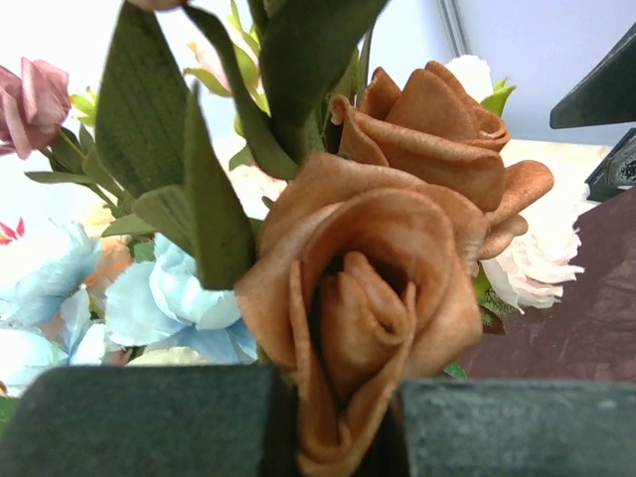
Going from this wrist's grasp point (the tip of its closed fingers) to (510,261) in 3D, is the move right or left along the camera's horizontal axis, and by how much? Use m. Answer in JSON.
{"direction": "right", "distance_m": 0.058}

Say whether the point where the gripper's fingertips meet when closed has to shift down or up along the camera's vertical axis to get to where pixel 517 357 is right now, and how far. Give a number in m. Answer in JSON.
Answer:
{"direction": "down", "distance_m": 0.137}

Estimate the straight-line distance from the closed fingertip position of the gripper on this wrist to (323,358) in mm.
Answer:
74

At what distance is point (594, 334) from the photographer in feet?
1.69

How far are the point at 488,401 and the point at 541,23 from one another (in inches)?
36.72

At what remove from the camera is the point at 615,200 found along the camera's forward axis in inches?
24.41

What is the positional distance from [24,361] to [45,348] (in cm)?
1.1

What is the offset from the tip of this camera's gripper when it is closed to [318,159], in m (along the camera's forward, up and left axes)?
(-0.064, 0.035, 0.010)

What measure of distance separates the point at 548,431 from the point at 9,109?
242 millimetres

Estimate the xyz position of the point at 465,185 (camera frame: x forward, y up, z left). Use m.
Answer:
(0.088, 0.011, -0.031)

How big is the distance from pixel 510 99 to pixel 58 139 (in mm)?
939

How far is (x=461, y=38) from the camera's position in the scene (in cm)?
91.6

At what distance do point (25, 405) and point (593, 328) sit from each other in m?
0.62

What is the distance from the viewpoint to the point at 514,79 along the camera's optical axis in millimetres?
894

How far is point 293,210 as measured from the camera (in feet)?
0.28

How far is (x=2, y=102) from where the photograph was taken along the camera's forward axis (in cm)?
20.2

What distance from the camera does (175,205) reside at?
0.269 feet

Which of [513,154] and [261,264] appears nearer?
[261,264]

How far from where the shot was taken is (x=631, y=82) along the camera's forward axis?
236mm

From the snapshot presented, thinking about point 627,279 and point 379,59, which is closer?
point 627,279

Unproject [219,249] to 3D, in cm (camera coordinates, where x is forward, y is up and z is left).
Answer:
(8.0, -0.2, 1.8)

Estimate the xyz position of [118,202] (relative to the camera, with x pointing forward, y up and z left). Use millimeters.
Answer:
(265, 22, 119)

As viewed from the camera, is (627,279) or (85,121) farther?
(627,279)

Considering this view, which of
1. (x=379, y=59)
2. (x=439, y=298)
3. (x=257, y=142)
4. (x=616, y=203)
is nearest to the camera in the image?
(x=439, y=298)

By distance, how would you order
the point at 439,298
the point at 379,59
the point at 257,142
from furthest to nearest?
the point at 379,59 > the point at 257,142 > the point at 439,298

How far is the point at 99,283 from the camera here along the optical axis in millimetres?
257

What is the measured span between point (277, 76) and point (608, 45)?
86.1 cm
